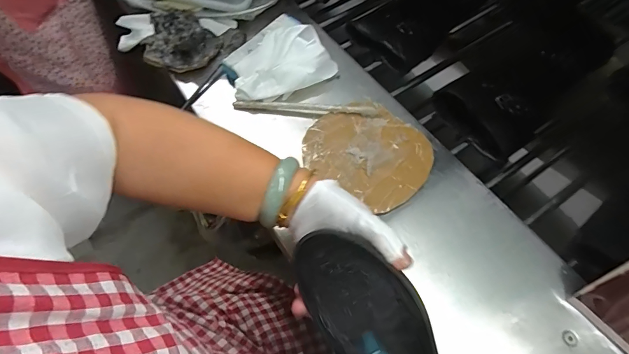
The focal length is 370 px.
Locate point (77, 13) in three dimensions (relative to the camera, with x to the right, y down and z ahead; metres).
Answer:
(-0.542, -0.374, 0.839)

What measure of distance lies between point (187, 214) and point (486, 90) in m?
1.025

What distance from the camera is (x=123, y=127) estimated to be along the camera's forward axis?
30.1 cm

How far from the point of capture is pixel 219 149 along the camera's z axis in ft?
1.035

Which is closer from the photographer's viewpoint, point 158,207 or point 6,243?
point 6,243

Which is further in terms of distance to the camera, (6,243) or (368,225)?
(368,225)

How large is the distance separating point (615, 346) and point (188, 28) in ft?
2.072

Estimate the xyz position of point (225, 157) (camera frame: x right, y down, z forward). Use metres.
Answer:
(-0.077, -0.017, 0.315)

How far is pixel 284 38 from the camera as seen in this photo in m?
0.534

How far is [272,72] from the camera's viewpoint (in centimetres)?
50.7

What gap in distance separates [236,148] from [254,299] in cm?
28.5

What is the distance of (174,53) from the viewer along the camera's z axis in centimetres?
53.9

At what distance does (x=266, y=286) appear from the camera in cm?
55.1

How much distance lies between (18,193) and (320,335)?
40.9cm

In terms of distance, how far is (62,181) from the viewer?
0.754 feet

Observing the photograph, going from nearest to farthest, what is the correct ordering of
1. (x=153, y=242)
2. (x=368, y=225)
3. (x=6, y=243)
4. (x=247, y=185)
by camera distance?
1. (x=6, y=243)
2. (x=368, y=225)
3. (x=247, y=185)
4. (x=153, y=242)

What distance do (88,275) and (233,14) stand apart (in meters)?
0.489

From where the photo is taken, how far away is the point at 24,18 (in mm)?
751

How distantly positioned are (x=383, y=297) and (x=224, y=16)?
19.64 inches

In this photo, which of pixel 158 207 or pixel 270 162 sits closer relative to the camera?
pixel 270 162

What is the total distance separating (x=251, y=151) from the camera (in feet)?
1.094

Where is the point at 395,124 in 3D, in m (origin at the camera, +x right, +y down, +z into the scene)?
(0.107, -0.070, 0.486)

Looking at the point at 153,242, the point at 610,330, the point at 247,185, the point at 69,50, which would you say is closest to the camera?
the point at 247,185
